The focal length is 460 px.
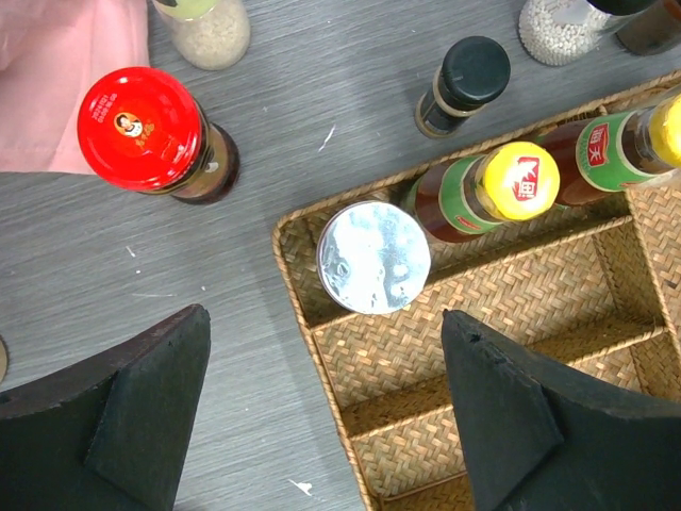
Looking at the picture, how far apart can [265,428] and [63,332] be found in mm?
188

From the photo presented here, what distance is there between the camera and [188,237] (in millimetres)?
378

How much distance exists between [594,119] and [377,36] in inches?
7.69

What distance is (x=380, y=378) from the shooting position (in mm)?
386

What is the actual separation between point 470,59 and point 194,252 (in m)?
0.252

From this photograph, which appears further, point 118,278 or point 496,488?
point 118,278

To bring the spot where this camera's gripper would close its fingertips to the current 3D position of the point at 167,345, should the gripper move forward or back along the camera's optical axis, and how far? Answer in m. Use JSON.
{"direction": "back", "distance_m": 0.040}

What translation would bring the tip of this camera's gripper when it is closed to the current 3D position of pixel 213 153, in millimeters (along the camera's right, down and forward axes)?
(-75, -82, 138)

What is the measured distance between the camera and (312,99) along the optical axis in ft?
1.237

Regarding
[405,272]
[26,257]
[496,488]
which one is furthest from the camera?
[26,257]

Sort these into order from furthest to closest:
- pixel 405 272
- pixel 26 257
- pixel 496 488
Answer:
1. pixel 26 257
2. pixel 405 272
3. pixel 496 488

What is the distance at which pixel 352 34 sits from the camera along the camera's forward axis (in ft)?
1.234

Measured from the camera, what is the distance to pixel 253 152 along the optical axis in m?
0.377

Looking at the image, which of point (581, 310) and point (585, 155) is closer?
point (585, 155)

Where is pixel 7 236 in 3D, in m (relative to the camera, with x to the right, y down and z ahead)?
(-0.277, -0.015, 0.374)

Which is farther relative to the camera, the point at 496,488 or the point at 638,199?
the point at 638,199

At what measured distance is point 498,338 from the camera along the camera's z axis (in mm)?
113

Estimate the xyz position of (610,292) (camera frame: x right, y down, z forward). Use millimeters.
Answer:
(226, 31, 388)

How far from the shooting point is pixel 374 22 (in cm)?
37.6

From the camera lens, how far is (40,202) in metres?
0.374

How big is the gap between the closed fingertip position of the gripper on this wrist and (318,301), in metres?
0.234

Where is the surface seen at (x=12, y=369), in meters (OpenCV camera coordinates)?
(-0.277, 0.096, 0.378)

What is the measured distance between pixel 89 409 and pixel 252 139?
1.071 ft

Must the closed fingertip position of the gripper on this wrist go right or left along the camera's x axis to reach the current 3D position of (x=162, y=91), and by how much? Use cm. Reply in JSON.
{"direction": "left", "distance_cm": 8.9}

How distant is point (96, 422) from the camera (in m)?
0.077

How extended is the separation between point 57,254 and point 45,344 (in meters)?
0.076

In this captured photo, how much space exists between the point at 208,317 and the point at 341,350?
0.815ft
